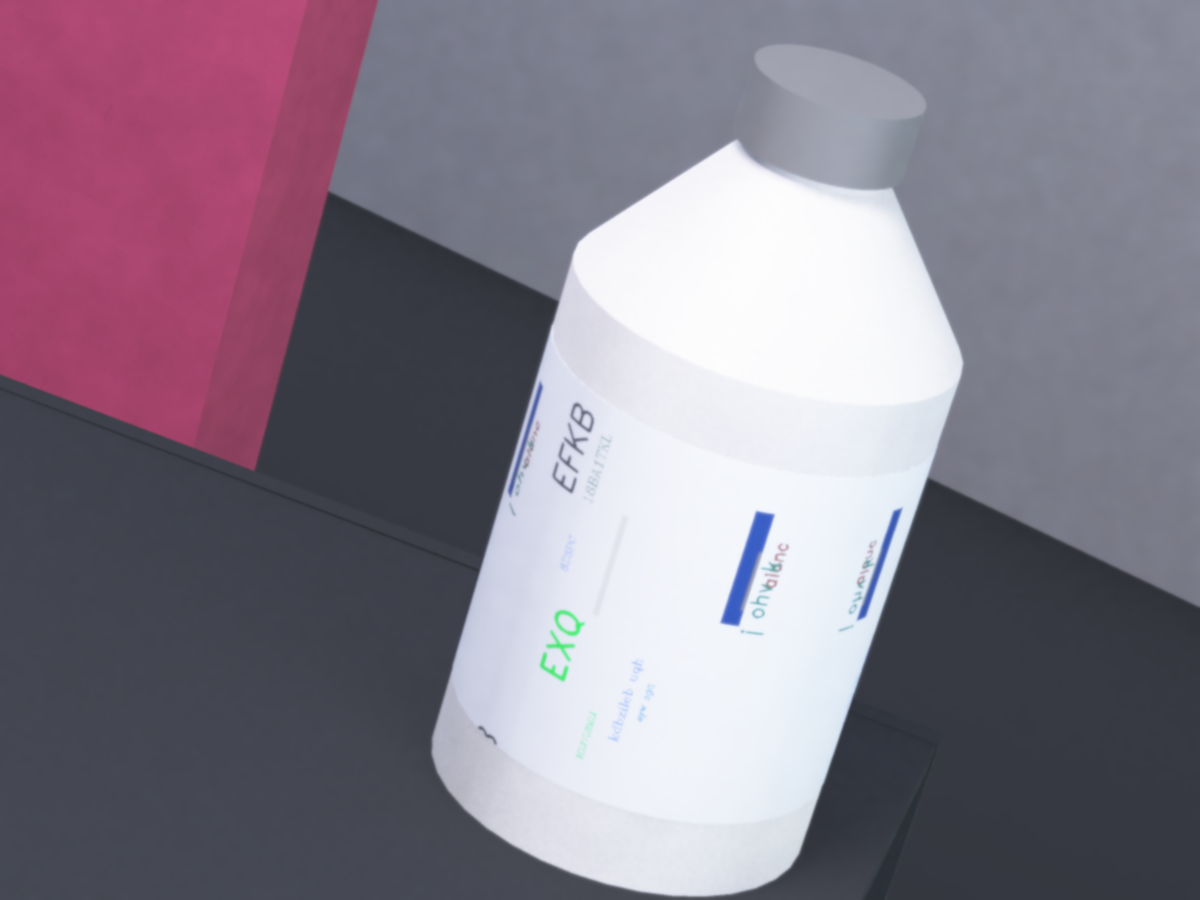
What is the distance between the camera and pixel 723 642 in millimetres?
695

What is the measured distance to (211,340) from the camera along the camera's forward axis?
2.041 metres

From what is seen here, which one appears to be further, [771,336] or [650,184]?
[650,184]

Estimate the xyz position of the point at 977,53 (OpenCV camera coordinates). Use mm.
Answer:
(369, -388, 4040)

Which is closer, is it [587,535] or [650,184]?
[587,535]

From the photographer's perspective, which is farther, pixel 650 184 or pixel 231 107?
pixel 650 184

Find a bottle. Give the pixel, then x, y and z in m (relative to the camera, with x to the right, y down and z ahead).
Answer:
[708, 500], at (0.018, 0.008, 0.684)

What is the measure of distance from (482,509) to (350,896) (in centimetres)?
314.6

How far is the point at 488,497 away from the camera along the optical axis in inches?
151.98

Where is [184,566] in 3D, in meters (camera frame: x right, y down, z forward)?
(-0.078, 0.022, 0.778)

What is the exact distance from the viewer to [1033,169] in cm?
404.3

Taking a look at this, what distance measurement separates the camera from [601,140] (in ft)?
13.991

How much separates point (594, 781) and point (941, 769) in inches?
115.33

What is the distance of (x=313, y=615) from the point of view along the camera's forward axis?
77.5 centimetres

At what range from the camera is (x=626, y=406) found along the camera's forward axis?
2.249 ft

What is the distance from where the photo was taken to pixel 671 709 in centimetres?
70.0

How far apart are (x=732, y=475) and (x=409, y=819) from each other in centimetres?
8.8

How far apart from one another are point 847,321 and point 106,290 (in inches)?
55.06
